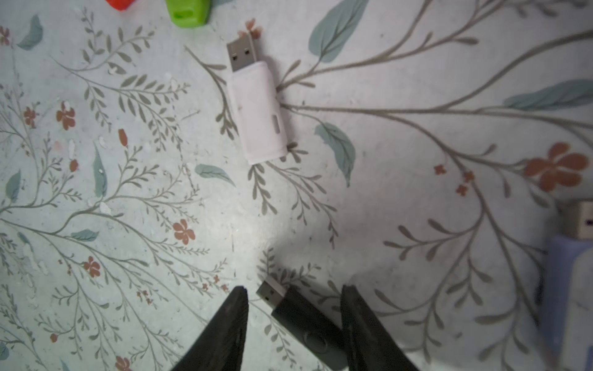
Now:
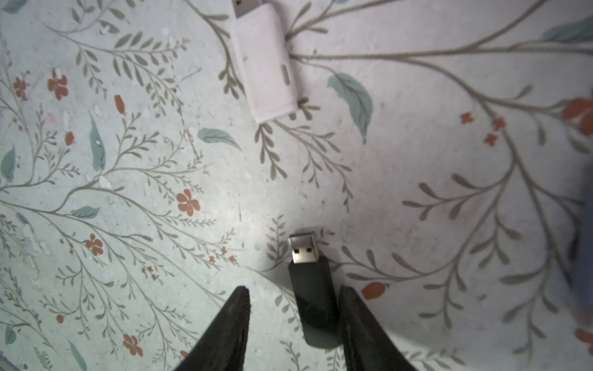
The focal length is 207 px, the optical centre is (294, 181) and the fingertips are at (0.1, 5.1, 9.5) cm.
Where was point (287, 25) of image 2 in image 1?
[279, 78]
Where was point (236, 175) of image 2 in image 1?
[230, 208]
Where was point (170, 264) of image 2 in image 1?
[164, 289]
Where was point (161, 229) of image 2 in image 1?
[158, 256]
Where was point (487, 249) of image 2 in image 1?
[462, 290]
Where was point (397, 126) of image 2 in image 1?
[378, 173]
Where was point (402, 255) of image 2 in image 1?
[383, 292]
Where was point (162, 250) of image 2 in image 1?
[158, 276]
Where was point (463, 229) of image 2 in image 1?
[439, 270]
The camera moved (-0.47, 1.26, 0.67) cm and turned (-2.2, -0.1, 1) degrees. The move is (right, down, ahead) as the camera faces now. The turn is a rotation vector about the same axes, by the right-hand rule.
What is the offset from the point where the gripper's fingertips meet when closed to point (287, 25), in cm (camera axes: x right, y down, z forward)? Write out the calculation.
Same point in image 1: (279, 78)
Lens distortion: small
Without the rotation = (279, 78) rotated by (2.2, 0.1, -1) degrees = (277, 68)
Disparity in y = 68 - 25 = 43 px
Pixels from centre = 68 - 181 = -113 px
Depth = (focal length × move down - pixels from centre × move ahead) / disparity = (207 × 1.26 - (-113) × 0.67) / 43 = (260.82 - (-75.71)) / 43 = 336.53 / 43 = 7.8 cm
Right of the camera ≈ -0.2 cm
Down from the camera ≈ -5.5 cm
Offset = (right, down, depth) - fingertips = (-0.2, -5.5, 7.8) - (0.1, 5.1, 9.5) = (-0.3, -10.6, -1.7) cm
Between the fingers? no
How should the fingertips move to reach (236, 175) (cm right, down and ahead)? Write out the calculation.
Same point in image 1: (230, 208)
Lens distortion: small
Without the rotation = (230, 208) rotated by (2.2, 0.1, -1) degrees = (231, 201)
Disparity in y = 201 - 175 = 26 px
Pixels from centre = 201 - 181 = 20 px
Depth = (focal length × move down - pixels from centre × move ahead) / disparity = (207 × 1.26 - 20 × 0.67) / 26 = (260.82 - 13.4) / 26 = 247.42 / 26 = 9.5 cm
Right of the camera = (x - centre x) × depth / focal length = (236 - 294) × 9.5 / 207 = -2.7 cm
Down from the camera = (y - centre y) × depth / focal length = (175 - 181) × 9.5 / 207 = -0.3 cm
Offset = (right, down, depth) - fingertips = (-2.7, -0.3, 9.5) - (0.1, 5.1, 9.5) = (-2.8, -5.4, 0.0) cm
Between the fingers? no
